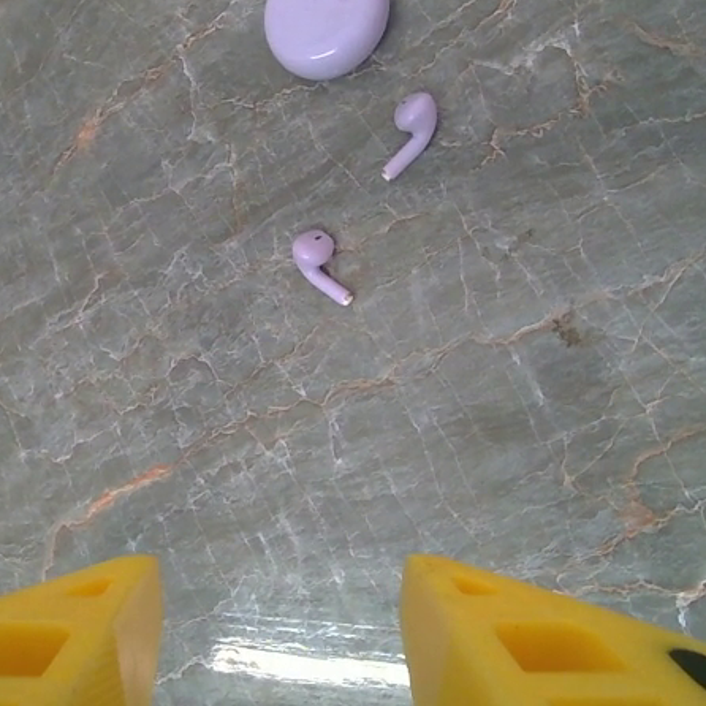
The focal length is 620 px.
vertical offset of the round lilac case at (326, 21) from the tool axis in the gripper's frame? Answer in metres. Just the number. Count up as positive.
0.082
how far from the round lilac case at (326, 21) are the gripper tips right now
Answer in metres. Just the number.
0.209
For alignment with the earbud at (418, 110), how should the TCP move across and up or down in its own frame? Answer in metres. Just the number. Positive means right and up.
[0.050, 0.053]
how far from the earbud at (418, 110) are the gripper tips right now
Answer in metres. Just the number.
0.186
